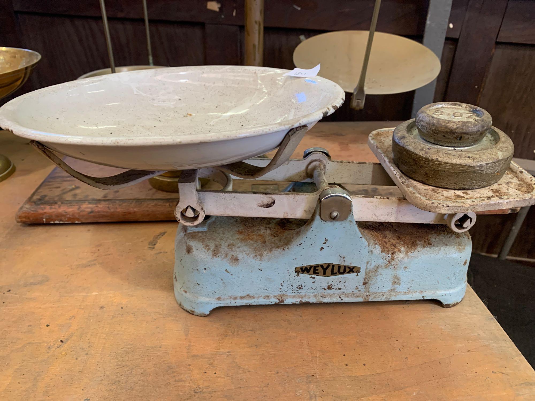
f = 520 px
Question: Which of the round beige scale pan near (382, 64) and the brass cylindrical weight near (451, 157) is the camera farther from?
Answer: round beige scale pan

